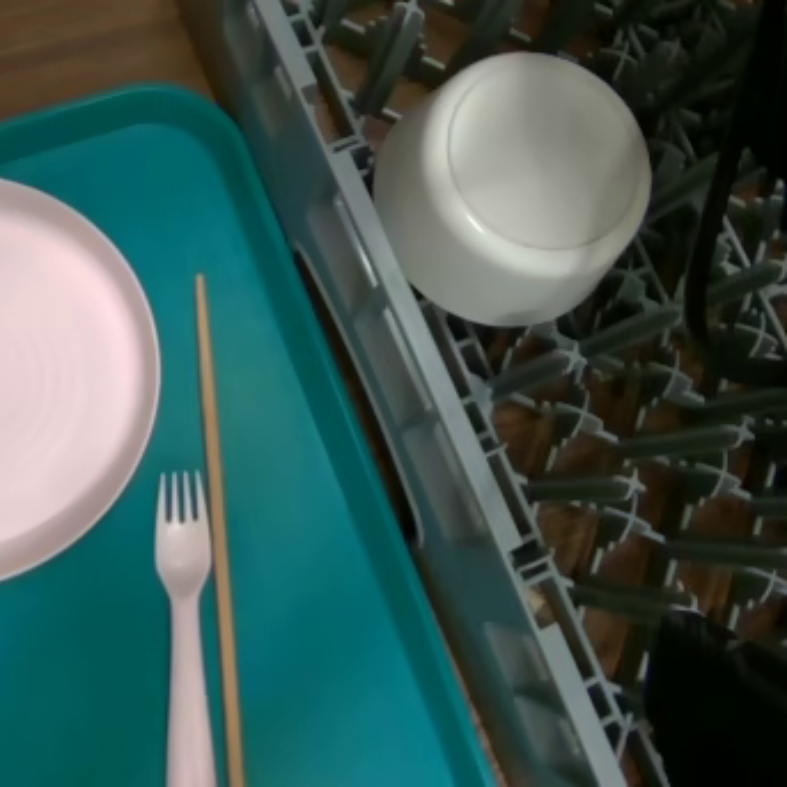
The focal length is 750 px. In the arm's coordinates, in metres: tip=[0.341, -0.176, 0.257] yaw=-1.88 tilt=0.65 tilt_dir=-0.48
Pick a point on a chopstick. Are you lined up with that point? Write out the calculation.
Chopstick: pixel (219, 512)
Going straight down, the gripper lands at: (220, 550)
Error right in the picture ≈ -0.001 m
Error up in the picture ≈ 0.017 m
Picture right, in the arm's axes = (cos(yaw), sin(yaw)) = (cos(-1.88), sin(-1.88)) = (-0.304, -0.953)
Picture up, in the arm's axes = (-sin(yaw), cos(yaw)) = (0.953, -0.304)
Move = error right · picture right + error up · picture up = -0.001 · (-0.304, -0.953) + 0.017 · (0.953, -0.304) = (0.017, -0.004) m
New position = tip + move = (0.341, -0.176) + (0.017, -0.004) = (0.358, -0.180) m
Distance to move = √(0.017² + (-0.004)²) = 0.017 m
Lined up (within 0.02 m)? 0.017 < 0.02, so yes
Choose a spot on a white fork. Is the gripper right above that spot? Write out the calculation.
White fork: pixel (184, 627)
Going straight down, the gripper lands at: (220, 550)
Error right in the picture ≈ -0.016 m
Error up in the picture ≈ -0.033 m
Picture right, in the arm's axes = (cos(yaw), sin(yaw)) = (cos(-1.88), sin(-1.88)) = (-0.304, -0.953)
Picture up, in the arm's axes = (-sin(yaw), cos(yaw)) = (0.953, -0.304)
Move = error right · picture right + error up · picture up = -0.016 · (-0.304, -0.953) + (-0.033) · (0.953, -0.304) = (-0.027, 0.025) m
New position = tip + move = (0.341, -0.176) + (-0.027, 0.025) = (0.314, -0.151) m
Distance to move = √((-0.027)² + 0.025²) = 0.037 m
Lined up (within 0.02 m)? 0.037 ≥ 0.02, so no
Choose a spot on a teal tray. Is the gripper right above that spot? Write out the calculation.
Teal tray: pixel (19, 673)
Going straight down, the gripper lands at: (220, 550)
Error right in the picture ≈ -0.087 m
Error up in the picture ≈ -0.054 m
Picture right, in the arm's axes = (cos(yaw), sin(yaw)) = (cos(-1.88), sin(-1.88)) = (-0.304, -0.953)
Picture up, in the arm's axes = (-sin(yaw), cos(yaw)) = (0.953, -0.304)
Move = error right · picture right + error up · picture up = -0.087 · (-0.304, -0.953) + (-0.054) · (0.953, -0.304) = (-0.025, 0.099) m
New position = tip + move = (0.341, -0.176) + (-0.025, 0.099) = (0.316, -0.077) m
Distance to move = √((-0.025)² + 0.099²) = 0.102 m
Lined up (within 0.02 m)? 0.102 ≥ 0.02, so no
